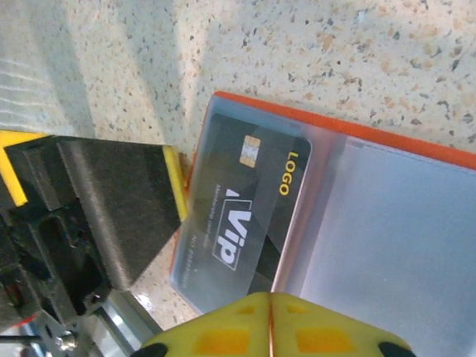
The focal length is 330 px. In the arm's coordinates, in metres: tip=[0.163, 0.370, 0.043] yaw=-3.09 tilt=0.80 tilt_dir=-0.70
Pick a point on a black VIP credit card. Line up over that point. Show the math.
Black VIP credit card: pixel (250, 170)
Where the gripper would land: (314, 290)
Error right in the image: about -0.024 m
Error up in the image: about 0.043 m
Image right, in the arm's axes = (cos(yaw), sin(yaw)) = (cos(-3.09), sin(-3.09)) = (-0.999, -0.052)
Image up, in the arm's axes = (-sin(yaw), cos(yaw)) = (0.052, -0.999)
Move = error right * image right + error up * image up = -0.024 * (-0.999, -0.052) + 0.043 * (0.052, -0.999) = (0.026, -0.042) m
Target = tip + move = (0.163, 0.370) + (0.026, -0.042) = (0.189, 0.328) m
Length of the move = sqrt(0.026^2 + (-0.042)^2) = 0.049 m
Already lined up (within 0.02 m)? 0.049 >= 0.02, so no
